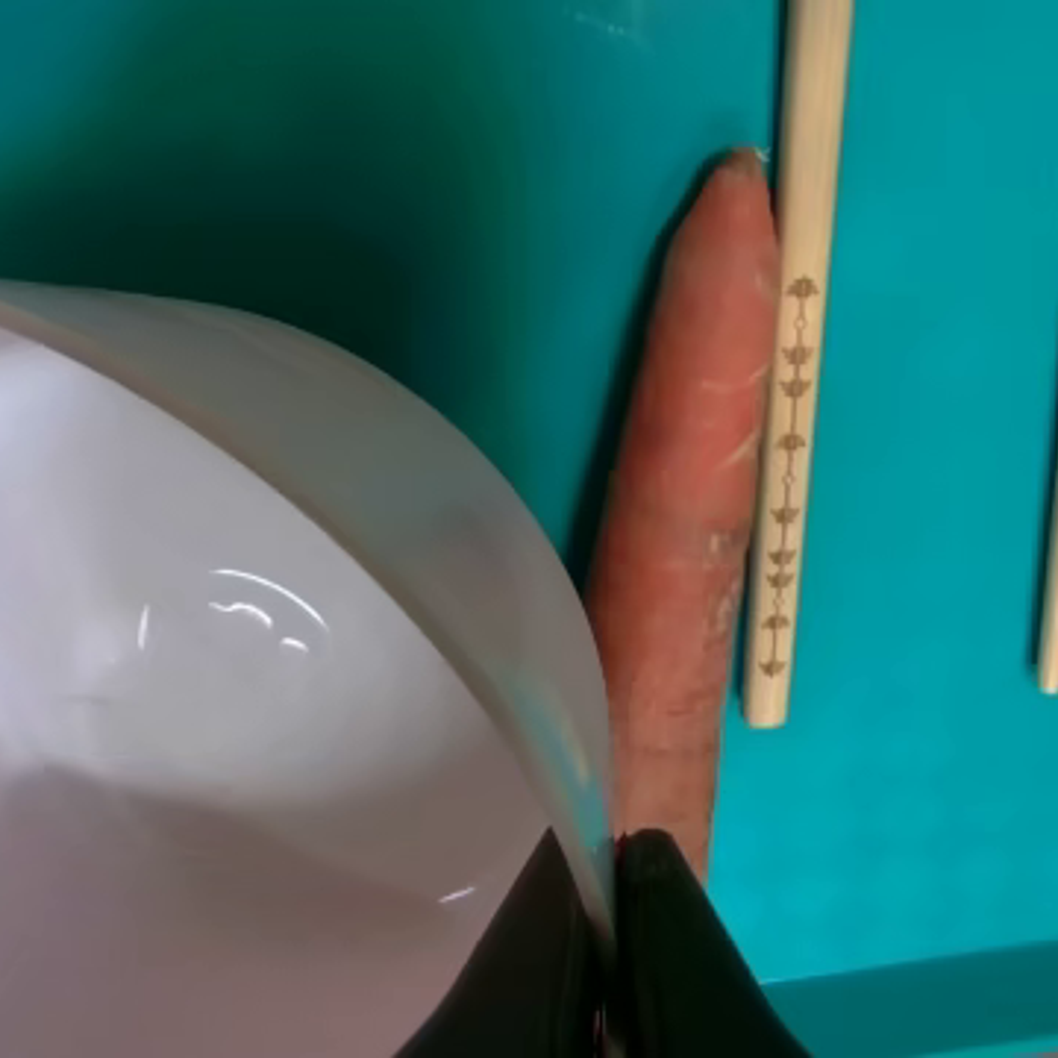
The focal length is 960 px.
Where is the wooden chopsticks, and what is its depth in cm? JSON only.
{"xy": [789, 383], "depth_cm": 13.1}
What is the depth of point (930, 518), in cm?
15.1
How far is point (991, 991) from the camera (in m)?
0.195
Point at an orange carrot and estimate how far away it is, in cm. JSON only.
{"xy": [677, 559], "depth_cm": 12.6}
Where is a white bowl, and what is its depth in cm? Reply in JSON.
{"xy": [110, 648], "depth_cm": 13.2}
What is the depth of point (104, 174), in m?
0.116
